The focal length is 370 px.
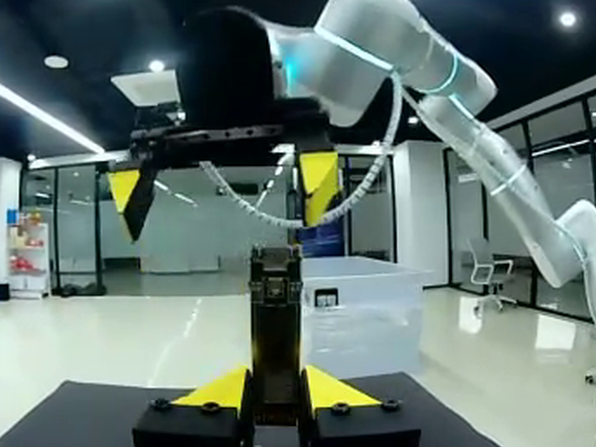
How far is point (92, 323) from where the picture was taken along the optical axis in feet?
12.113

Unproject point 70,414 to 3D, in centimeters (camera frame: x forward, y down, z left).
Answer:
(44.7, 31.0, 36.8)

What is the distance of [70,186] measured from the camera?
522.3 cm

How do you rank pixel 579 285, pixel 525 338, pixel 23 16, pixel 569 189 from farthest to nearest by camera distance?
1. pixel 579 285
2. pixel 569 189
3. pixel 525 338
4. pixel 23 16

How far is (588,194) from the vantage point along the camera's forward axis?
118.90 inches

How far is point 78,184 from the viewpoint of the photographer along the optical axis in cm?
526.4

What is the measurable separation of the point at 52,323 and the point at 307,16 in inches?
166.05

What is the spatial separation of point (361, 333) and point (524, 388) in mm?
1240

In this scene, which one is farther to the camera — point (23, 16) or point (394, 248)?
point (394, 248)

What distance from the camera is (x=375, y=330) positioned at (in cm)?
233.2

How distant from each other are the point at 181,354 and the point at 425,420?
2.830 metres

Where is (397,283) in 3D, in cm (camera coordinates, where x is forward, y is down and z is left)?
(240.3, 40.4, -68.0)

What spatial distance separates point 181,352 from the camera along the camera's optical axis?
293.3 centimetres

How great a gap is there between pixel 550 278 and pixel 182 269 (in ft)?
17.466

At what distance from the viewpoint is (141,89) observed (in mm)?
3320

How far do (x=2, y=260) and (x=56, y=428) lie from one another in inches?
231.93

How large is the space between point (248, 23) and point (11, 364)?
328.8cm

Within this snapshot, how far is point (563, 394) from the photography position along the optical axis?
5.641 feet

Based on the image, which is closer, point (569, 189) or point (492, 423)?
point (492, 423)

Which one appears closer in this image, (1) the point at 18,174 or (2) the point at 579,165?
(2) the point at 579,165

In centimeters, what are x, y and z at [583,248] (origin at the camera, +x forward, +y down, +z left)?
(56.1, 4.5, -56.7)

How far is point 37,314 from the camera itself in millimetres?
3792

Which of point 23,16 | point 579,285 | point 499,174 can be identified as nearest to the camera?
point 499,174
